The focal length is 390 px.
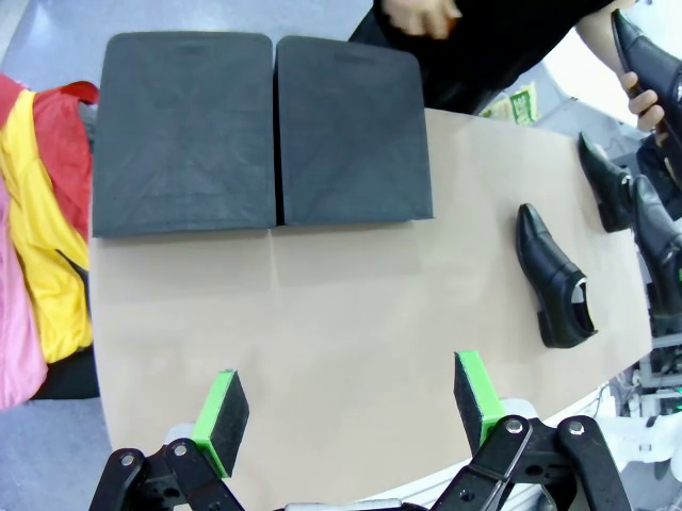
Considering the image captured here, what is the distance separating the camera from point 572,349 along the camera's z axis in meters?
0.663

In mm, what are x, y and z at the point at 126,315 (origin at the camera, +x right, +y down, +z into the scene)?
(-259, 64, 409)

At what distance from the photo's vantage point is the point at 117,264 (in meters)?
0.418

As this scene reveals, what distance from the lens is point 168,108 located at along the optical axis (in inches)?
15.22

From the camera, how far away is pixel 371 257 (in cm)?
54.7

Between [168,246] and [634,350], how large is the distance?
1.028 meters

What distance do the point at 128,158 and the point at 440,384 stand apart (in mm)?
511

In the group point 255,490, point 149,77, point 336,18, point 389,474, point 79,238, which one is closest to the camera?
point 149,77

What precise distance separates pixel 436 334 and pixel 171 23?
1.884 meters

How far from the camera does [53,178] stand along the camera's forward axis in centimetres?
57.0

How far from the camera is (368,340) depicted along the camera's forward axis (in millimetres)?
515

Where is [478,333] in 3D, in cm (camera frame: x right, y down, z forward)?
(21.7, 11.4, 58.5)

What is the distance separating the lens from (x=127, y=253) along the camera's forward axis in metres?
0.426

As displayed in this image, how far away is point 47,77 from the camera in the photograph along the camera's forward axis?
4.035 feet

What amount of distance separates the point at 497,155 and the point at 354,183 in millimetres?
379

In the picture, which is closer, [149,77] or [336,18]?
[149,77]

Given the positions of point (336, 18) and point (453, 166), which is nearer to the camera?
point (453, 166)

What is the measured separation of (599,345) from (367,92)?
0.702m

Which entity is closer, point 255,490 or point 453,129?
point 255,490

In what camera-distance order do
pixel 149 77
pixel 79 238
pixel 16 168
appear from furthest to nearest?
pixel 79 238
pixel 16 168
pixel 149 77

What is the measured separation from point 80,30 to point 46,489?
203.1 centimetres

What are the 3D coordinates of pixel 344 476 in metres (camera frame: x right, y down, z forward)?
(0.002, 0.283, 0.457)

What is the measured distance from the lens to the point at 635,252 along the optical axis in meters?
0.849
